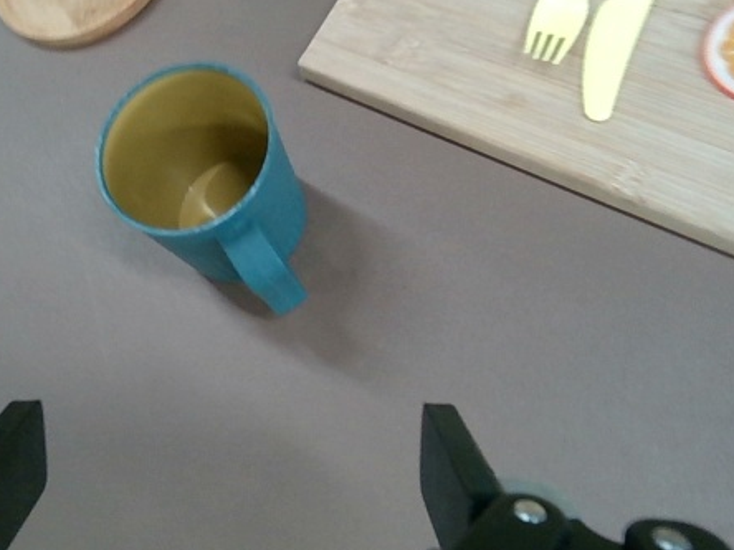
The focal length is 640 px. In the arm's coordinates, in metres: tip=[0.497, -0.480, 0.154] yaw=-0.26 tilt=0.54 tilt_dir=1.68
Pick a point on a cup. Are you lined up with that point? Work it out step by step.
Cup: pixel (192, 165)
Where the gripper would land: (325, 456)
Offset right in the picture ≈ -0.066 m
Offset up in the picture ≈ 0.155 m
Picture right, in the arm's axes = (cos(yaw), sin(yaw)) = (cos(-0.26), sin(-0.26)) = (0.966, -0.257)
Picture up, in the arm's axes = (-sin(yaw), cos(yaw)) = (0.257, 0.966)
Move = offset right × picture right + offset up × picture up = -0.066 × (0.966, -0.257) + 0.155 × (0.257, 0.966) = (-0.024, 0.167) m
Target = tip + move = (0.497, -0.480) + (-0.024, 0.167) = (0.473, -0.313) m
Length of the move = √((-0.024)² + 0.167²) = 0.169 m
Lined up (within 0.02 m)? 0.169 ≥ 0.02, so no
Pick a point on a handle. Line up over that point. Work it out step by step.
Handle: pixel (258, 265)
Where the gripper would land: (325, 456)
Offset right in the picture ≈ -0.013 m
Offset up in the picture ≈ 0.073 m
Picture right, in the arm's axes = (cos(yaw), sin(yaw)) = (cos(-0.26), sin(-0.26)) = (0.966, -0.257)
Picture up, in the arm's axes = (-sin(yaw), cos(yaw)) = (0.257, 0.966)
Move = offset right × picture right + offset up × picture up = -0.013 × (0.966, -0.257) + 0.073 × (0.257, 0.966) = (0.006, 0.074) m
Target = tip + move = (0.497, -0.480) + (0.006, 0.074) = (0.503, -0.406) m
Length of the move = √(0.006² + 0.074²) = 0.074 m
Lined up already (within 0.02 m)? 0.074 ≥ 0.02, so no
